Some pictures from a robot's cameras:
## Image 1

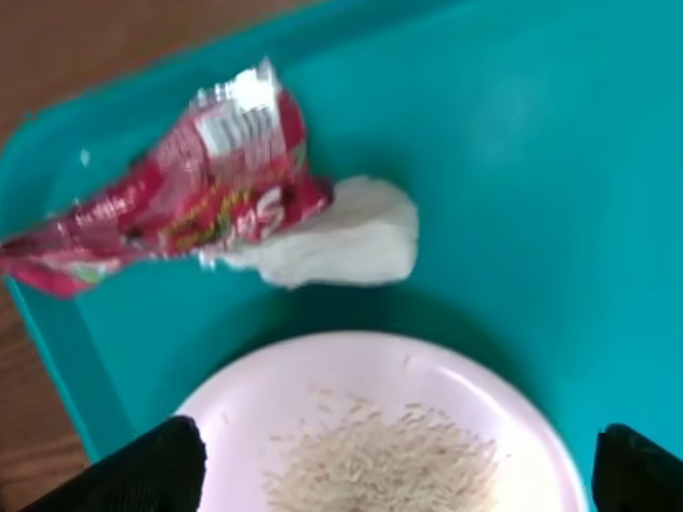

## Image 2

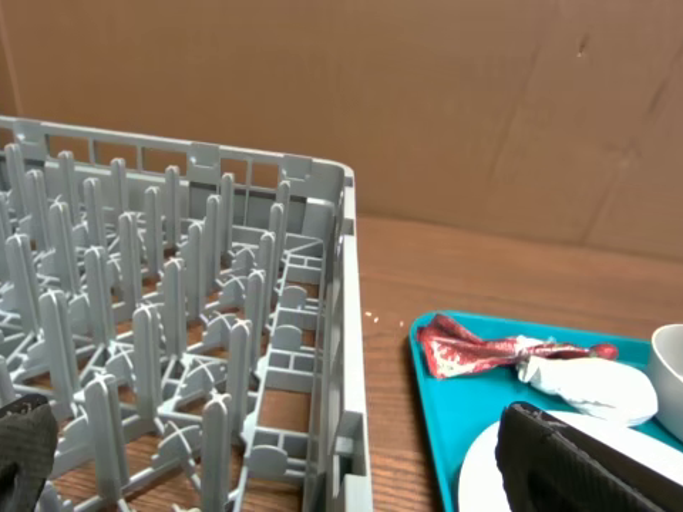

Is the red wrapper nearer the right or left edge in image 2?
Right.
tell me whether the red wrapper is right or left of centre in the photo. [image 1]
Left.
